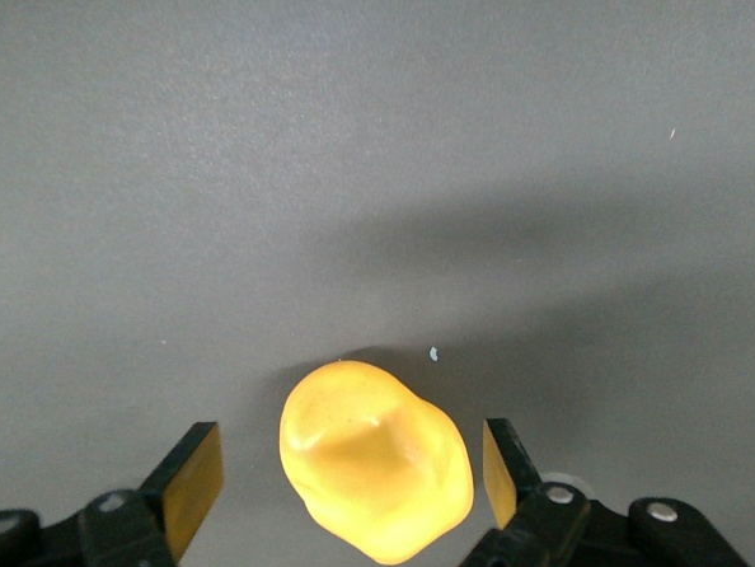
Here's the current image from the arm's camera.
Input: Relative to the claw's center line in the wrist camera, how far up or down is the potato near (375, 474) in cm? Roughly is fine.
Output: down: 2 centimetres
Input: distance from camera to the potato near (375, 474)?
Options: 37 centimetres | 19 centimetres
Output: 19 centimetres
